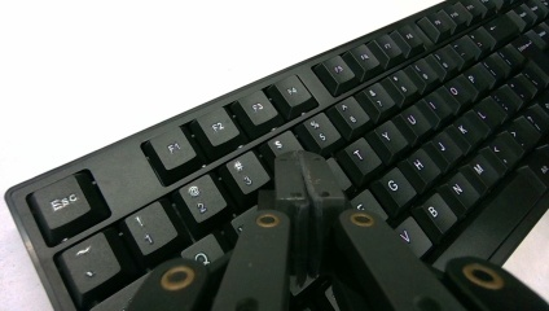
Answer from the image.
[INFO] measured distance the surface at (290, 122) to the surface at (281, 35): 0.075 meters
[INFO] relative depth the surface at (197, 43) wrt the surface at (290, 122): 0.031 meters
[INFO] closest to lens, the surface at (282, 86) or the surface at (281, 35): the surface at (282, 86)
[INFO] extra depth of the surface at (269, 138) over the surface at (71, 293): 0.032 meters
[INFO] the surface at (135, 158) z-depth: 0.102 meters
